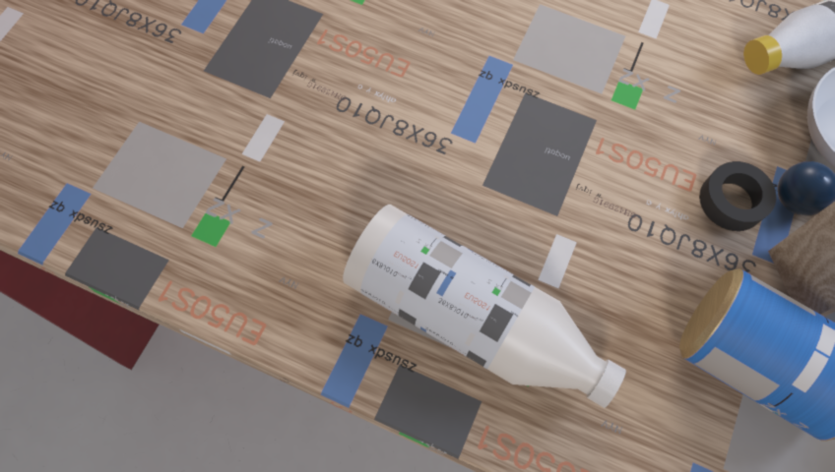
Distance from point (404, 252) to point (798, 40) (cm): 38 centimeters
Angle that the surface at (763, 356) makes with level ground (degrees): 37 deg
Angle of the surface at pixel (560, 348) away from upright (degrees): 62 deg
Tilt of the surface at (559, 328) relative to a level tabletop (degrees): 31 deg
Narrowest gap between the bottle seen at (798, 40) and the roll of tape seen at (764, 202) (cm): 9 centimeters
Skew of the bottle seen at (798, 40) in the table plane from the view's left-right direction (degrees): 23 deg
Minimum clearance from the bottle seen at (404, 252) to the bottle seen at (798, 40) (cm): 28 centimeters
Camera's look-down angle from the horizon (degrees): 68 deg
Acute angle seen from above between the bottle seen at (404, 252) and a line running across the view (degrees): 31 deg
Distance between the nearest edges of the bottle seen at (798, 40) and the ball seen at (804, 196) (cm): 9 centimeters
